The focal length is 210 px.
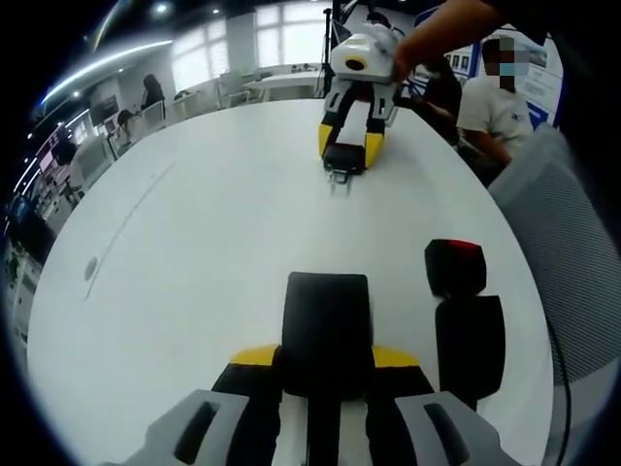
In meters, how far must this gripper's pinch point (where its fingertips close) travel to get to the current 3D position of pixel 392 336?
0.048

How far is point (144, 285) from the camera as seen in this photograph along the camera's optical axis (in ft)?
0.480

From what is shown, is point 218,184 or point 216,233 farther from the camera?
point 218,184

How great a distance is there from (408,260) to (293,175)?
0.557 feet

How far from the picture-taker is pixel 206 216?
0.202 meters

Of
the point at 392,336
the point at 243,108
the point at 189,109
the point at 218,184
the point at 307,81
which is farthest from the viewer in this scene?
the point at 189,109

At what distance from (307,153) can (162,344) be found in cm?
29.6

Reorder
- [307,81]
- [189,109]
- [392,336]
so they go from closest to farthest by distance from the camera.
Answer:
[392,336], [307,81], [189,109]

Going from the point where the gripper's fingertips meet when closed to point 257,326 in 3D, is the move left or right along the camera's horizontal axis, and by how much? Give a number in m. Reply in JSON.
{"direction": "left", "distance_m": 0.047}

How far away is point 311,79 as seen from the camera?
1.487 meters

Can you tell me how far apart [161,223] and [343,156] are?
0.242 m

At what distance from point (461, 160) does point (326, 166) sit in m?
0.283

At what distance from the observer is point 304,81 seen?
151.6 cm

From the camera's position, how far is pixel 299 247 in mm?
175

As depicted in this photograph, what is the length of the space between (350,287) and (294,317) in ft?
0.116

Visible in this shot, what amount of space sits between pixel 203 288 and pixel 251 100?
2675 mm

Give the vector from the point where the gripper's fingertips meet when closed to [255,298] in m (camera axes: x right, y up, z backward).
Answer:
(-0.051, 0.022, -0.030)

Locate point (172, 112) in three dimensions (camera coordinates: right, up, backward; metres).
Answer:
(-2.761, 2.574, -2.445)

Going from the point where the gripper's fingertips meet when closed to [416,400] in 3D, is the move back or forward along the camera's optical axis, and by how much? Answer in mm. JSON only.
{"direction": "back", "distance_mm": 63}

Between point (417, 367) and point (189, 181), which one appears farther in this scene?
point (189, 181)

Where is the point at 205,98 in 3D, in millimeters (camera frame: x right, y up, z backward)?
(-2253, 2971, -2758)

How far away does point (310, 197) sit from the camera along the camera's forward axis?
0.216 metres

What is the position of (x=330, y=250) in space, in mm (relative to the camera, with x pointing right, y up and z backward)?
(9, -1, -173)

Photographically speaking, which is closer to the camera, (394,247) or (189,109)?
(394,247)

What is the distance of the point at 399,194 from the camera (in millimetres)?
222

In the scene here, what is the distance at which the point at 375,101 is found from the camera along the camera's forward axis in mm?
218

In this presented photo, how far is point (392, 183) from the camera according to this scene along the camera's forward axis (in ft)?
0.772
